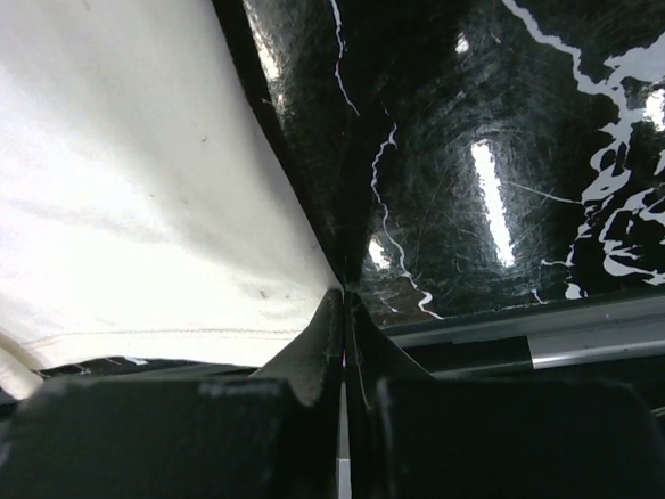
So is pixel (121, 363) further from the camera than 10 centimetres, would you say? yes
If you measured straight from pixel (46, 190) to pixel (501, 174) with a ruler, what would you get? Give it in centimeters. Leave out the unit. 11.6
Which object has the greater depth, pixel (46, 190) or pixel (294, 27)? pixel (46, 190)
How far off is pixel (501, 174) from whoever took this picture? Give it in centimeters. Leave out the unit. 10.9
